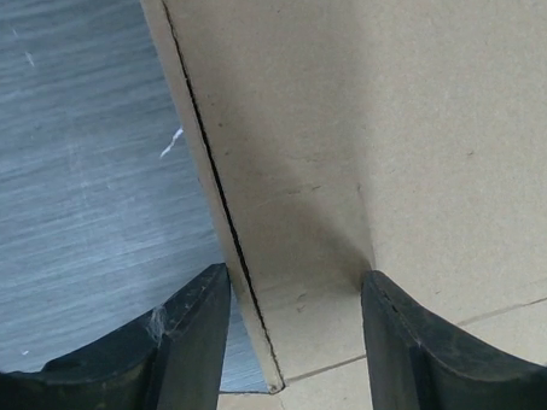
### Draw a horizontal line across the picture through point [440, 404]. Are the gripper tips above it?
yes

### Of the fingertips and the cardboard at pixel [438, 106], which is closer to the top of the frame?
the cardboard at pixel [438, 106]

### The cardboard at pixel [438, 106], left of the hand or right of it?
right

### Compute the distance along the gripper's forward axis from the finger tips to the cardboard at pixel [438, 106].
6.5 centimetres

